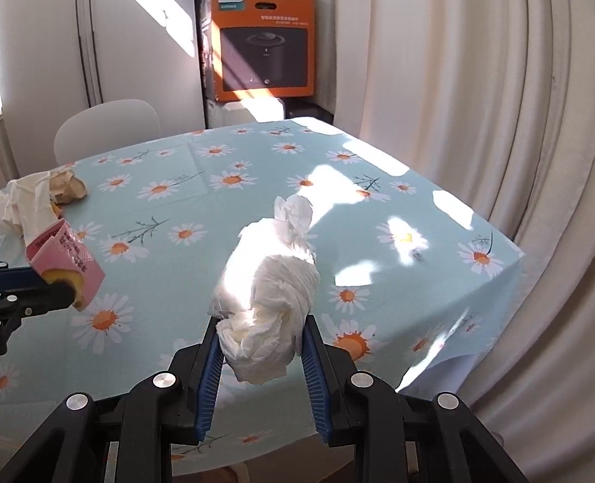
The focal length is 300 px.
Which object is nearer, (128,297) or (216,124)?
(128,297)

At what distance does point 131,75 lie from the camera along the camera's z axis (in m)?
0.995

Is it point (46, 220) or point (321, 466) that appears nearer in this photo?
point (46, 220)

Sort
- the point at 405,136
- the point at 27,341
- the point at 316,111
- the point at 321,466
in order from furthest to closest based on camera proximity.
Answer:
the point at 316,111 > the point at 405,136 > the point at 321,466 > the point at 27,341

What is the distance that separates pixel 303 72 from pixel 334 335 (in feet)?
3.931

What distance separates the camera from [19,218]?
0.254m

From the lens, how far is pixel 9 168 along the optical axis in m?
0.856

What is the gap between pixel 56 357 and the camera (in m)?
0.160

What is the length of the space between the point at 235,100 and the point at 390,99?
595mm

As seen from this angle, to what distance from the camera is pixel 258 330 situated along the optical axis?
100 mm

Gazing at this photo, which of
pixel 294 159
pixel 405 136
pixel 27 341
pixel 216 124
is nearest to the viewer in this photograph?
pixel 27 341

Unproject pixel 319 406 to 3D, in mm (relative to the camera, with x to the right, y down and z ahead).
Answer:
(8, 48, 77)

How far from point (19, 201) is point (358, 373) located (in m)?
0.391

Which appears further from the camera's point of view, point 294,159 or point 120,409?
point 294,159

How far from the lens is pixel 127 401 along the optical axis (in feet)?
0.197

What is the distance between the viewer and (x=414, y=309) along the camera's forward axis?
0.753ft

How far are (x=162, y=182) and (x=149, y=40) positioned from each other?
1055mm

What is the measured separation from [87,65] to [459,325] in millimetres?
1485

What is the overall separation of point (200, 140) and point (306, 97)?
34.77 inches

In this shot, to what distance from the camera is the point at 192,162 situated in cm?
46.1

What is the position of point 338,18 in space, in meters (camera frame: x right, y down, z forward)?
(0.193, -0.862, 0.900)

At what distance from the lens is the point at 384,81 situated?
2.734ft

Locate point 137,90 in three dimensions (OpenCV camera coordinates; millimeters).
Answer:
(-681, -687, 1047)
